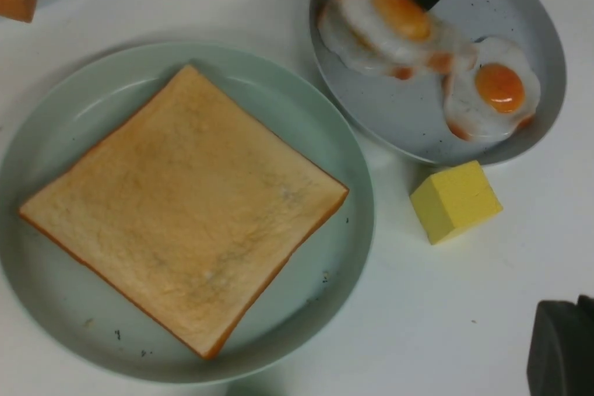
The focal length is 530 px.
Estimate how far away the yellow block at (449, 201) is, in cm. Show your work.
True size ≈ 4.7 cm
Edge pixels: (418, 217), (489, 183)
Size in pixels = √((489 − 418)² + (217 − 183)²) = 79 px
Distance from the camera = focal length × true size / size in pixels = 530 × 4.7 / 79 = 31.5 cm
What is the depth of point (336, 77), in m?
0.343
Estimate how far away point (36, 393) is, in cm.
24.6
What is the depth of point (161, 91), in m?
0.292
